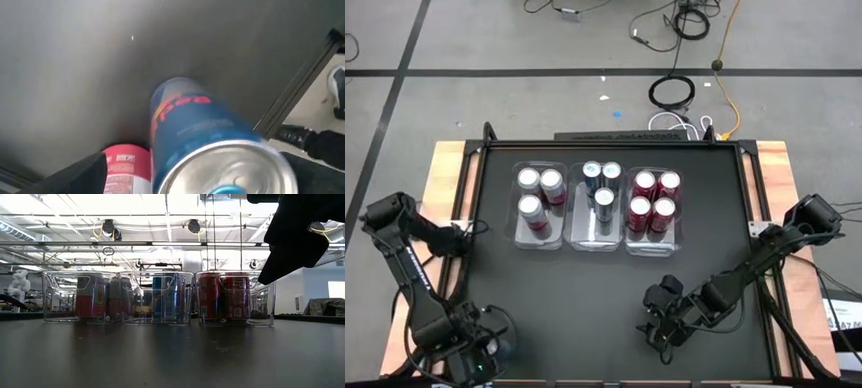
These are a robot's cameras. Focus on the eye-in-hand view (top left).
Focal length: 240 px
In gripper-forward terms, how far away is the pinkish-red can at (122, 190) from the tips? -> 2.5 centimetres
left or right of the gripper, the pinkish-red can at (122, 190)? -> Left
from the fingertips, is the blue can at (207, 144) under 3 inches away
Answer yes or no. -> Yes
